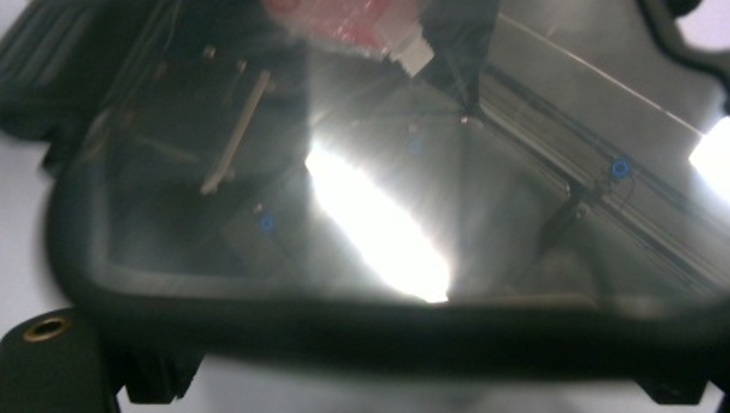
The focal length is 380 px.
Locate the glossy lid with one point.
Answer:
(345, 214)

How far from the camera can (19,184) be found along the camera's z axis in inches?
6.42
